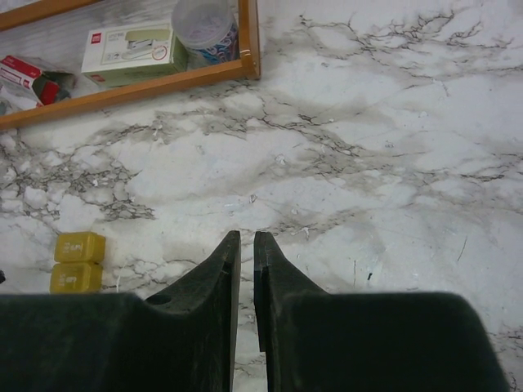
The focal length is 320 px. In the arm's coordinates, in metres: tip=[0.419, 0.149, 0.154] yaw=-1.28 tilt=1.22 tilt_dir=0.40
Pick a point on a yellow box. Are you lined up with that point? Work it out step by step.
Yellow box: pixel (84, 247)
Spot straight below the gripper: (295, 267)
Gap right in the image ≈ -0.198 m
Gap up in the image ≈ 0.023 m
Image right, in the arm's axes = (cos(yaw), sin(yaw)) = (cos(-1.28), sin(-1.28)) = (0.287, -0.958)
Image up, in the arm's axes = (-sin(yaw), cos(yaw)) = (0.958, 0.287)
Move = gap right × image right + gap up × image up = -0.198 × (0.287, -0.958) + 0.023 × (0.958, 0.287) = (-0.035, 0.196) m
New position = tip + move = (0.419, 0.149) + (-0.035, 0.196) = (0.384, 0.345) m
Length of the move = √((-0.035)² + 0.196²) = 0.199 m
Lined up (within 0.02 m)? 0.199 ≥ 0.02, so no
